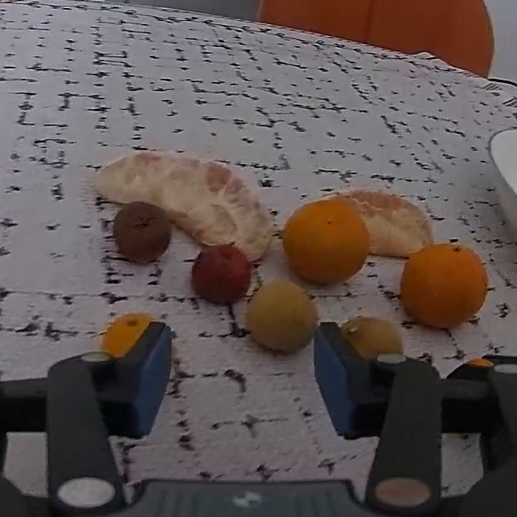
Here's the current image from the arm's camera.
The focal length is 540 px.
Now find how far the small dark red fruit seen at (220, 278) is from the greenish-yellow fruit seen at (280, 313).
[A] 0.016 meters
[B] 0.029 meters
[B] 0.029 meters
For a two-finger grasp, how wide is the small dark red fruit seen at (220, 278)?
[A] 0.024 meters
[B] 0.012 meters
[A] 0.024 meters
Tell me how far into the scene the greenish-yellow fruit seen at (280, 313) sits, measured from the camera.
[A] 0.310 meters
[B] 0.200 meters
[B] 0.200 meters
